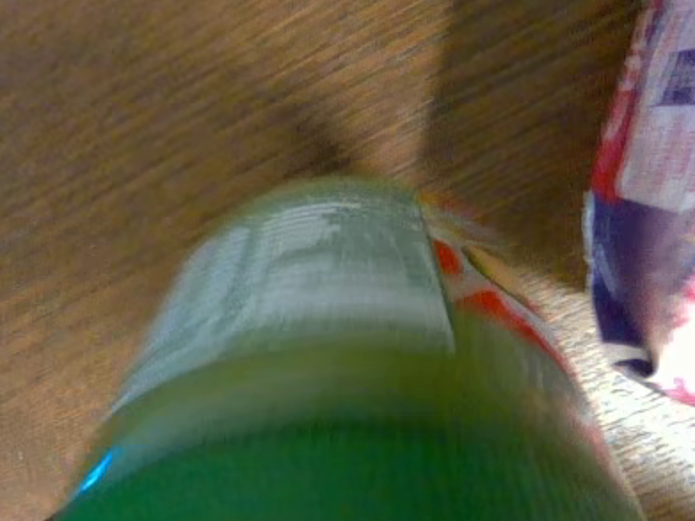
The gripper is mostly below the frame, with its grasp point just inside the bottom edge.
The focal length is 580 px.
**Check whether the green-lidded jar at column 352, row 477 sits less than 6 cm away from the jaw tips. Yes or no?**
yes

